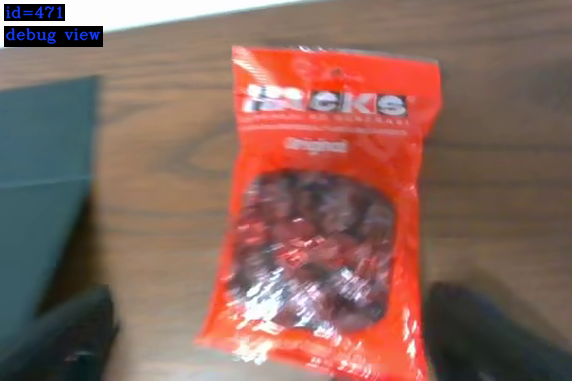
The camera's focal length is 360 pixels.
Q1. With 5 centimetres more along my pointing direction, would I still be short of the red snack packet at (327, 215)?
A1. yes

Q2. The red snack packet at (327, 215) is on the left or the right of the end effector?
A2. Hmm, right.

